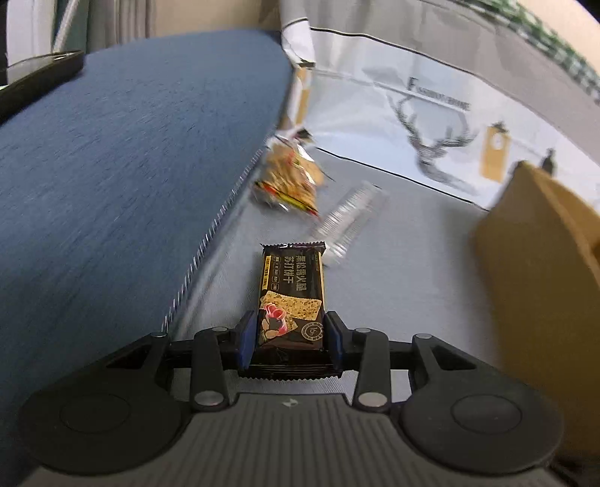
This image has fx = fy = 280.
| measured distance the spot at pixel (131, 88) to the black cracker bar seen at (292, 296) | 5 inches. |
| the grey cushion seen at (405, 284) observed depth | 10 inches. |
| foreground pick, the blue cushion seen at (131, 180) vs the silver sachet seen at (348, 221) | The blue cushion. |
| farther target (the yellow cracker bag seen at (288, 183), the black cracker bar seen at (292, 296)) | The yellow cracker bag. |
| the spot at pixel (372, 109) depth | 18 inches. |
